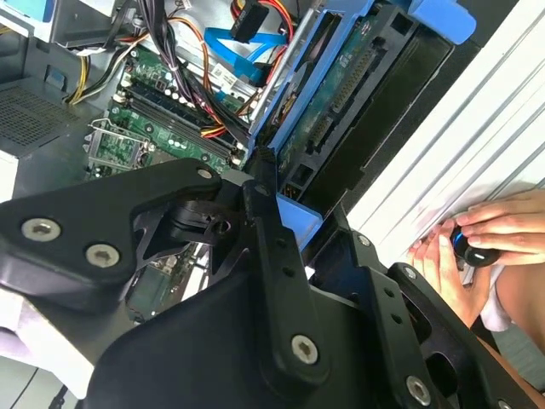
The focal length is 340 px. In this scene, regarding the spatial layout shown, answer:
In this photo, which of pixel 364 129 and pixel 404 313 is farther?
pixel 364 129

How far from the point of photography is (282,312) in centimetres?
6.8

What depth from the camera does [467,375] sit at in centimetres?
8.7

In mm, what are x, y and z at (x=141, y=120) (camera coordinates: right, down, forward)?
(-155, -99, 405)

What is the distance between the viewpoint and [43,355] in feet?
0.206

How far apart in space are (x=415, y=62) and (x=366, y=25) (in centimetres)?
2.1

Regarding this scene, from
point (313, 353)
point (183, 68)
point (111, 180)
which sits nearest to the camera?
point (313, 353)

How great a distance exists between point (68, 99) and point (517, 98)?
516 mm

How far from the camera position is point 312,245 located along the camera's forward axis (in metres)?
0.134

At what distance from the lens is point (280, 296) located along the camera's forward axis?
72mm

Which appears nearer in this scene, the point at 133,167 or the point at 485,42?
the point at 485,42

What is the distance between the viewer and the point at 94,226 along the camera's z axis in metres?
0.070

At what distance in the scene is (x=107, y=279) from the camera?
0.202 feet

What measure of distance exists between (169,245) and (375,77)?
0.276 ft

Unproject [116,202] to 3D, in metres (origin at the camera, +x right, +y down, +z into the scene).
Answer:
(-0.036, 0.000, 0.079)

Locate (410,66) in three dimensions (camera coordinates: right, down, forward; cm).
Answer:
(4.3, -4.3, 10.5)

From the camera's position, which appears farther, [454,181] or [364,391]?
[454,181]

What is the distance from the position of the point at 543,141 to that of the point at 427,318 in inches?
16.99

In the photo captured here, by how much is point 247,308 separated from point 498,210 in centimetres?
44.6

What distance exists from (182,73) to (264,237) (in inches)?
10.93

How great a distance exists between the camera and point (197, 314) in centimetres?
6.7

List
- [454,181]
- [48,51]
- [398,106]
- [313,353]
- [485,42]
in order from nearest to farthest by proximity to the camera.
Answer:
1. [313,353]
2. [398,106]
3. [485,42]
4. [48,51]
5. [454,181]

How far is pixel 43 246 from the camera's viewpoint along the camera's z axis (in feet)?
0.199
